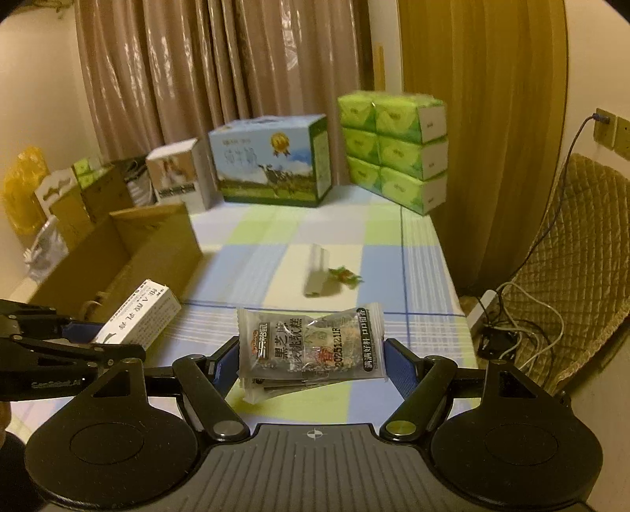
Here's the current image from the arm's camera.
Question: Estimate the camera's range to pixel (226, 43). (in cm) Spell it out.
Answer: one hundred fourteen centimetres

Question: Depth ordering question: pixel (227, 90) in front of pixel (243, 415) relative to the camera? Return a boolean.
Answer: false

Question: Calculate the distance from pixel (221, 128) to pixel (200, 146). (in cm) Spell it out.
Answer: eight centimetres

